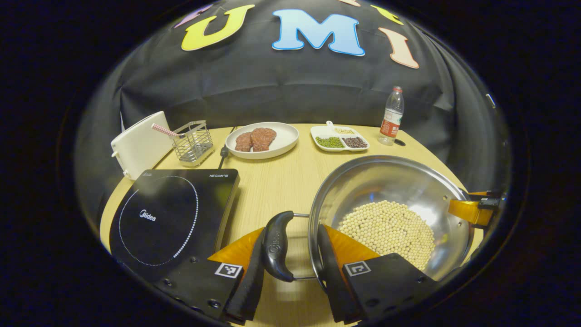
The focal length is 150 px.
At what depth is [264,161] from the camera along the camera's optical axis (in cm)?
34.8

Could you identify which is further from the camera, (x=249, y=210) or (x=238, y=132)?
(x=238, y=132)

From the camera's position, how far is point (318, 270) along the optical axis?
8.0cm

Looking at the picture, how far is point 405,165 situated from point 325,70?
0.45m

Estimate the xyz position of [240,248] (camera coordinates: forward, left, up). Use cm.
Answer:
(9.4, 4.0, -7.5)

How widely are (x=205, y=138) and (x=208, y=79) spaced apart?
0.980 ft

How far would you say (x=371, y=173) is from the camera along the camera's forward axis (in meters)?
0.20

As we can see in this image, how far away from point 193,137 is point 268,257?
1.172 ft

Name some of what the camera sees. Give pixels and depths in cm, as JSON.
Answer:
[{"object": "wooden table", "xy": [272, 186], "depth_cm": 27.9}, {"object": "induction cooktop", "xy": [172, 218], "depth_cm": 14.5}]

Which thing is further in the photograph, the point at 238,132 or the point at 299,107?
the point at 299,107

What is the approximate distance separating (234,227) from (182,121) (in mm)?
600

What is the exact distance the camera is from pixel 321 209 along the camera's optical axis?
14.5 cm

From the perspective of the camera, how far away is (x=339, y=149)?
1.156 ft

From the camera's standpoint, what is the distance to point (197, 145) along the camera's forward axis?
334mm

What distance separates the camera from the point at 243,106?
487 mm

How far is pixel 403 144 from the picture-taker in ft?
1.34

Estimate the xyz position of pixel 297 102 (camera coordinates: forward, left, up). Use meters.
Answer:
(0.482, -0.027, 0.263)

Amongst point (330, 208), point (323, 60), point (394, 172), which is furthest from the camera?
point (323, 60)
